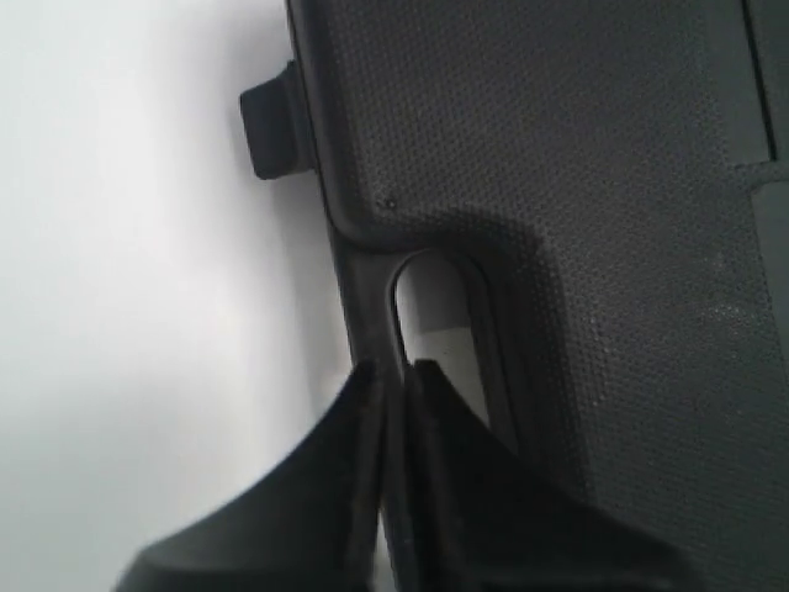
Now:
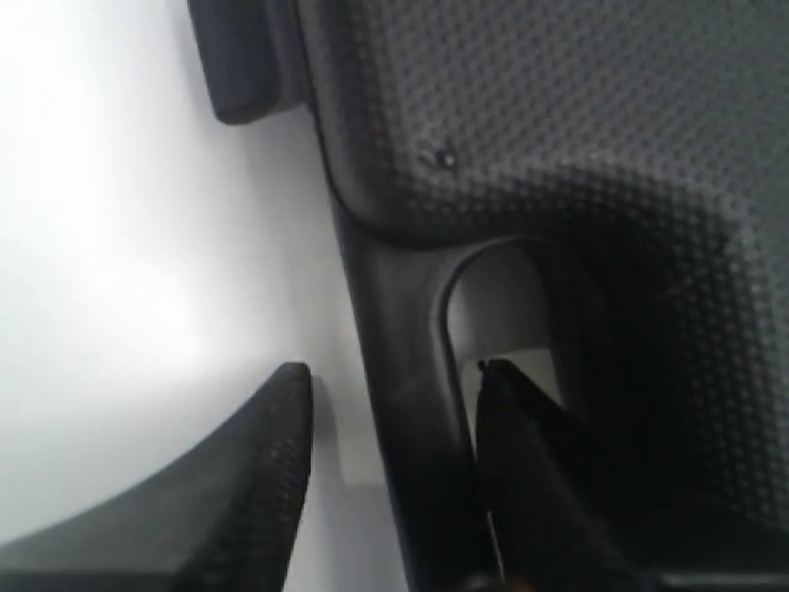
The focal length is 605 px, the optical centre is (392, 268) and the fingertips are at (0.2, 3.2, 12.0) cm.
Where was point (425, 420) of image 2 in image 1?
[380, 353]
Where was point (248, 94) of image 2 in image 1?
[276, 160]
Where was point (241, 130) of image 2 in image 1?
[271, 183]
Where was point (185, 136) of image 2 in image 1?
[232, 186]
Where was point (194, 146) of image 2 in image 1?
[236, 193]
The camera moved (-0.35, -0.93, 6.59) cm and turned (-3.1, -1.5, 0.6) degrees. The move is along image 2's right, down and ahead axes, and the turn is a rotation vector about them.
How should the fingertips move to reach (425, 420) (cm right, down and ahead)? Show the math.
In image 1: (380, 353)
Lens distortion: small
Without the rotation = (380, 353) rotated by (3.1, 1.5, -0.6) degrees = (397, 320)
Disparity in y = 320 - 420 = -100 px
Pixels from centre = 320 - 268 = 52 px
Depth = (focal length × move down - pixels from centre × move ahead) / disparity = (605 × (-0.93) - 52 × 6.59) / (-100) = (-562.65 - 342.68) / (-100) = -905.33 / (-100) = 9.1 cm
Right of the camera = (x - centre x) × depth / focal length = (425 - 392) × 9.1 / 605 = 0.5 cm
Down from the camera = (y - centre y) × depth / focal length = (420 - 268) × 9.1 / 605 = 2.3 cm
Offset = (right, down, depth) - fingertips = (0.5, 2.3, 9.1) - (0.2, 3.2, 12.0) = (0.3, -0.9, -2.9) cm
Between the fingers? no
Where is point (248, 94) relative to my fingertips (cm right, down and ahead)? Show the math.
In image 1: (276, 160)
Lens distortion: small
Without the rotation = (276, 160) rotated by (3.1, 1.5, -0.6) degrees = (290, 128)
Disparity in x = 290 - 248 = 42 px
Pixels from centre = 290 - 392 = -102 px
Depth = (focal length × move right - pixels from centre × move ahead) / disparity = (605 × (-0.35) - (-102) × 6.59) / 42 = (-211.75 - (-672.18)) / 42 = 460.43 / 42 = 11.0 cm
Right of the camera = (x - centre x) × depth / focal length = (248 - 392) × 11.0 / 605 = -2.6 cm
Down from the camera = (y - centre y) × depth / focal length = (94 - 268) × 11.0 / 605 = -3.2 cm
Offset = (right, down, depth) - fingertips = (-2.6, -3.2, 11.0) - (0.2, 3.2, 12.0) = (-2.8, -6.4, -1.0) cm
Between the fingers? no
